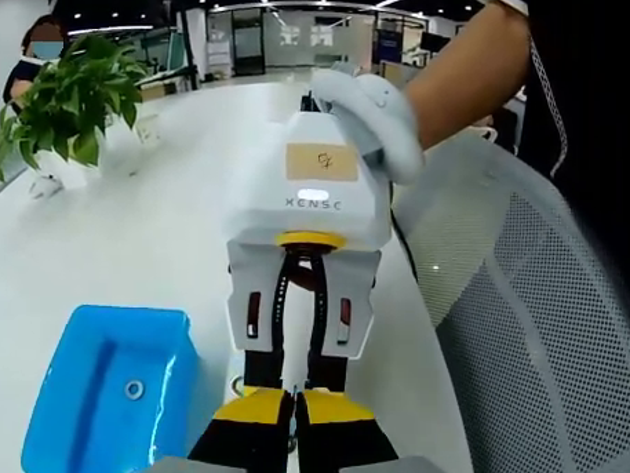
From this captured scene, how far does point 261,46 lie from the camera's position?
5.321 meters

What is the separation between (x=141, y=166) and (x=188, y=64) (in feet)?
4.211

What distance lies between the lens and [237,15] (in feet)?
15.965

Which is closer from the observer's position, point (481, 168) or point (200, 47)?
point (481, 168)

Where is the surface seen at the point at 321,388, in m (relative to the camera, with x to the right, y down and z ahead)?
(0.005, 0.086, 0.150)

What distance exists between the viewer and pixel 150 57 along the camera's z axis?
4732 mm

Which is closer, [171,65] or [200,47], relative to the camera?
[171,65]

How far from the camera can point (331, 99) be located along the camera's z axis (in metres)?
0.112

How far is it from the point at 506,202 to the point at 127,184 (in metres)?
0.630

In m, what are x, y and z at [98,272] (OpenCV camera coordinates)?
(-0.280, 0.042, 0.301)

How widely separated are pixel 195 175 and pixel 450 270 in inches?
17.98

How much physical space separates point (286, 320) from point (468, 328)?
0.196 m

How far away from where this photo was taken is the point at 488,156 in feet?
0.948

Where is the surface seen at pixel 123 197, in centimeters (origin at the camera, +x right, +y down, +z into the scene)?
(-35.0, -7.8, 45.1)

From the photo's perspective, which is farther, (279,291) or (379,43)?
(379,43)

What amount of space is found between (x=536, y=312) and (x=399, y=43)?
6.258 meters

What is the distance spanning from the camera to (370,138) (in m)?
0.111

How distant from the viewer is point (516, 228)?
25.0cm

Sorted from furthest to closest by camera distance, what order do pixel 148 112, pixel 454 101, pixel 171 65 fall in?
pixel 171 65 > pixel 148 112 > pixel 454 101

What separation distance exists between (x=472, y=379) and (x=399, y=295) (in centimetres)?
12.0

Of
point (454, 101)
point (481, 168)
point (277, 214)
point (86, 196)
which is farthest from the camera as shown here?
point (86, 196)

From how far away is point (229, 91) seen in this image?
1315 mm

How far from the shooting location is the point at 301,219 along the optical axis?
0.327 ft
